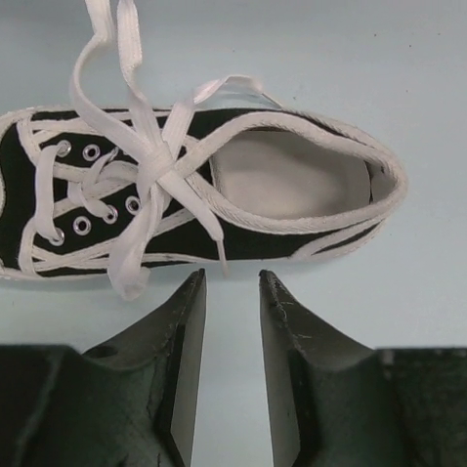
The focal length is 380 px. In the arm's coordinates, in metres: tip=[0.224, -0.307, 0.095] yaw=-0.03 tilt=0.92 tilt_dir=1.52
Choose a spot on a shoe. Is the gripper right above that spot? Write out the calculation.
Shoe: pixel (86, 191)
Where the gripper would land: (229, 270)
Gap right in the image: about -0.065 m
Gap up in the image: about 0.040 m
Image right, in the arm's axes = (cos(yaw), sin(yaw)) = (cos(-0.03), sin(-0.03)) = (1.000, -0.030)
Image up, in the arm's axes = (-sin(yaw), cos(yaw)) = (0.030, 1.000)
Move = gap right * image right + gap up * image up = -0.065 * (1.000, -0.030) + 0.040 * (0.030, 1.000) = (-0.064, 0.042) m
Target = tip + move = (0.224, -0.307) + (-0.064, 0.042) = (0.160, -0.265) m
Distance to move = sqrt((-0.064)^2 + 0.042^2) = 0.077 m
Lined up (within 0.02 m)? 0.077 >= 0.02, so no
